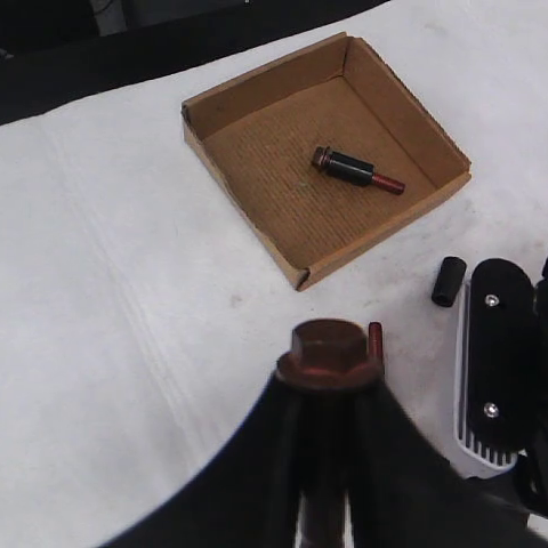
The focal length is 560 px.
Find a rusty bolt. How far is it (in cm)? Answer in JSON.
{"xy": [330, 353], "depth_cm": 10.0}
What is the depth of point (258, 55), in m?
0.477
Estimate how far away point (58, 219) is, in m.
0.383
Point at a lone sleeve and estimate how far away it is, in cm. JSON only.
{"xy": [450, 281], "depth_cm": 40.2}
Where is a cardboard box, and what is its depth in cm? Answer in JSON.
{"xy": [260, 172], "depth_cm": 42.7}
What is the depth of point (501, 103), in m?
0.506
